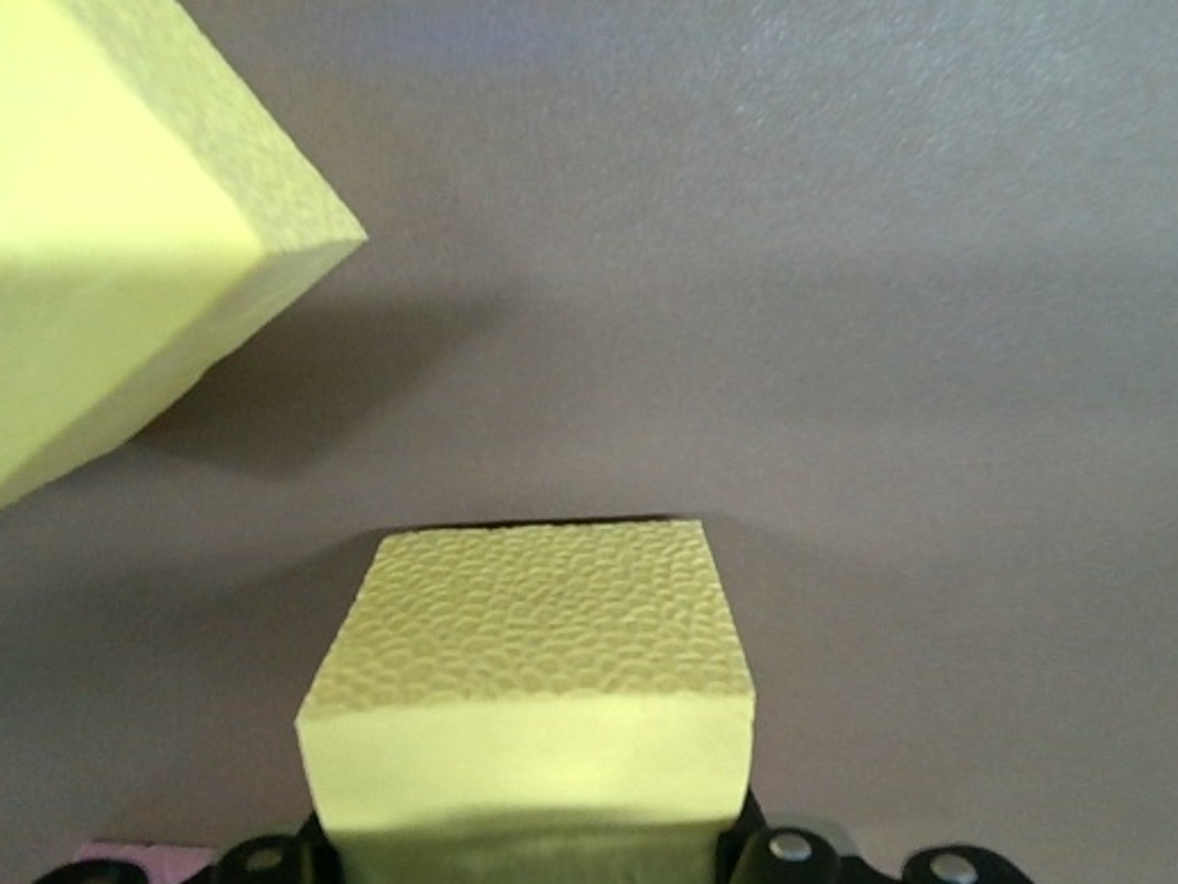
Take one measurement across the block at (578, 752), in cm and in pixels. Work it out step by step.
Real size ≈ 5.7 cm
Opposite edges: (304, 752), (750, 752)
Size in pixels = 750 − 304 = 446 px
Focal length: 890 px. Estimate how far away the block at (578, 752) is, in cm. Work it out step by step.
Distance = focal length × real size ÷ size in pixels = 890 × 5.7 ÷ 446 = 11.4 cm
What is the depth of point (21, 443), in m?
0.11
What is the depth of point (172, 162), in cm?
10.0
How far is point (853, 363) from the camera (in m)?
0.17
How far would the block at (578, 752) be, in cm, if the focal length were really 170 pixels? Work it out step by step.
Distance = focal length × real size ÷ size in pixels = 170 × 5.7 ÷ 446 = 2.2 cm
